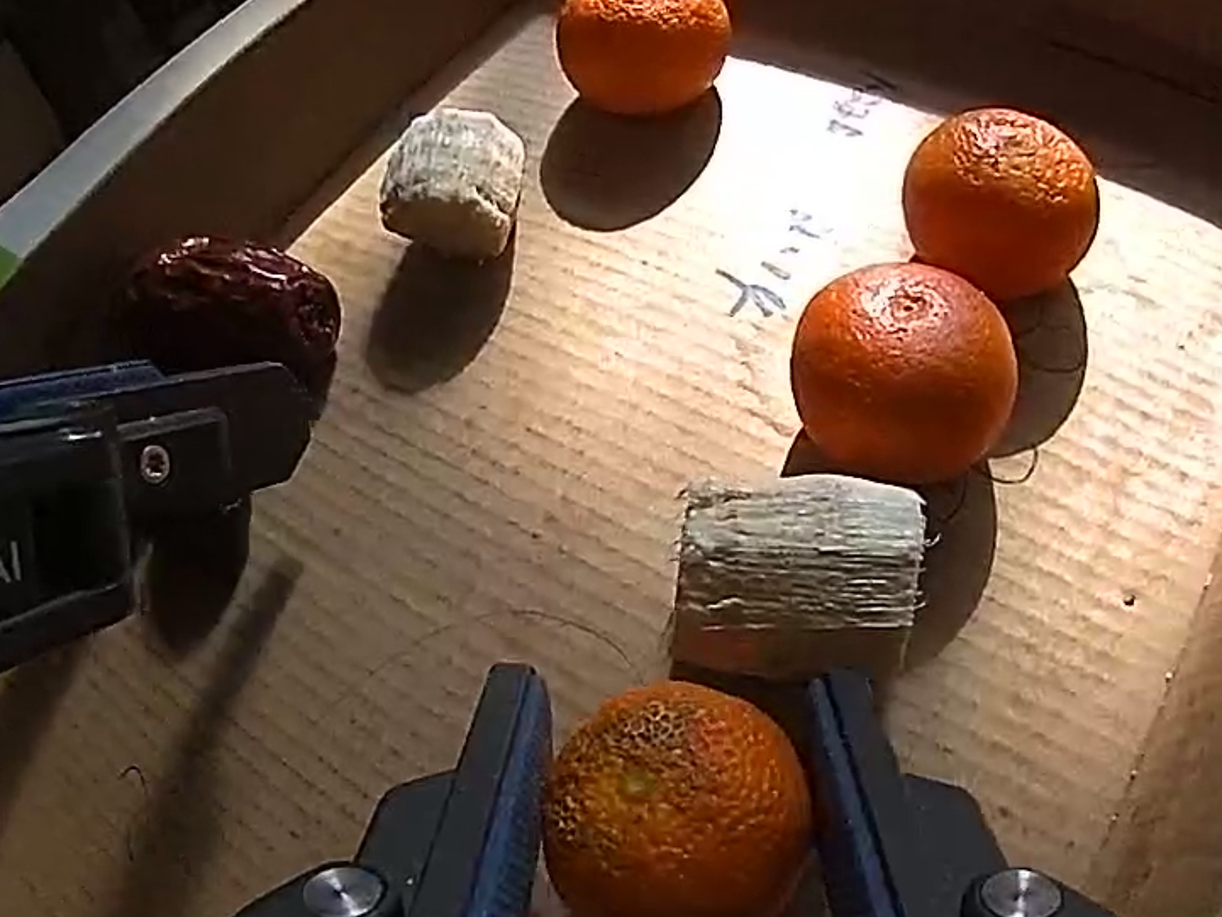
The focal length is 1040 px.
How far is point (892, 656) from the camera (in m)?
0.125
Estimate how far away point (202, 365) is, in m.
0.172
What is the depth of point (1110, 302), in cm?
17.0
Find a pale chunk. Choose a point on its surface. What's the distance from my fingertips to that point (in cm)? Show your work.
Where the fingertips would meet: at (675, 710), depth ≈ 12.9 cm
Pale chunk: at (797, 578), depth ≈ 12.3 cm
Forward = object depth - fingertip depth = 12.3 - 12.9 = -0.6 cm
Right of the fingertips ≈ 1.4 cm
Down from the fingertips ≈ -1.8 cm
Distance = √(forward² + right² + down²) = √((-0.6)² + 1.4² + (-1.8)²) = 2.4 cm
